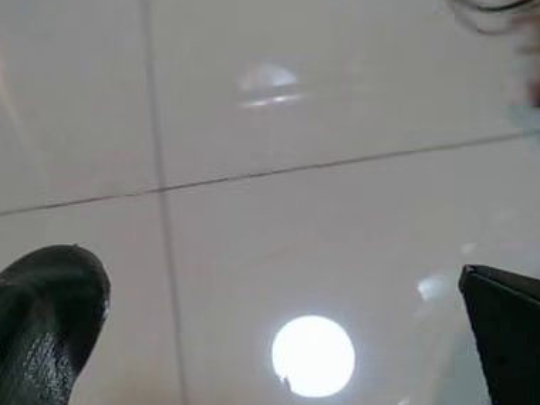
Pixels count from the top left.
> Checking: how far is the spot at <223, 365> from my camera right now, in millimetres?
666
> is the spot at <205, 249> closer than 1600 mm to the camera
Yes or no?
yes
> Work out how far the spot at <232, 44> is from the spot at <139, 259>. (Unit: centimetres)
32.4
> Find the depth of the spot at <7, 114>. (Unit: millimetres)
804
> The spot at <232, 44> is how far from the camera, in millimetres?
811
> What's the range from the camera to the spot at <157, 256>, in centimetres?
71.2
